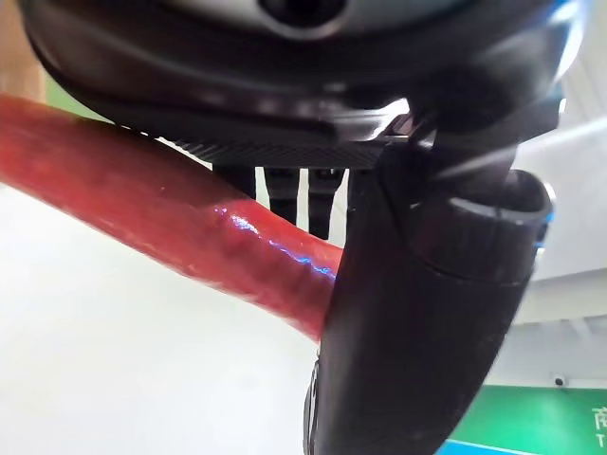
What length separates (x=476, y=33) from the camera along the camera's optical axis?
0.121 feet

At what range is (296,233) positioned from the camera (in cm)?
8.4

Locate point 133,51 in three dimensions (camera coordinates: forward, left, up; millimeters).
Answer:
(42, 27, 29)

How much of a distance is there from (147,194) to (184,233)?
0.013 metres

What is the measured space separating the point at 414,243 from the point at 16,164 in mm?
95

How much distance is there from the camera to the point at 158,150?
0.076 m

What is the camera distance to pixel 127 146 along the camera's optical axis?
7.2 cm

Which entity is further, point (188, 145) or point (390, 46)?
point (188, 145)

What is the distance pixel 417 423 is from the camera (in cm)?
5.8

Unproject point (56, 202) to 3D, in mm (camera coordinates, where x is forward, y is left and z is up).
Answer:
(71, 65, 10)

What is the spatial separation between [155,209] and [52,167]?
26 millimetres

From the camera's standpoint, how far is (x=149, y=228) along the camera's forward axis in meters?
0.071

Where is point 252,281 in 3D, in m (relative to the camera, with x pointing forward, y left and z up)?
(0.076, 0.017, -0.010)

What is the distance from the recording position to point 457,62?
0.040m

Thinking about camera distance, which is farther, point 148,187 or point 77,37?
point 148,187

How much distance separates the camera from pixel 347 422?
6.2 centimetres

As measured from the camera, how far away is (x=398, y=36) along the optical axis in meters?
0.038

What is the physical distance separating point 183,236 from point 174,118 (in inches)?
1.14

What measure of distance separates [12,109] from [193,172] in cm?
4.6

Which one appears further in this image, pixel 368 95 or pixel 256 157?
pixel 256 157
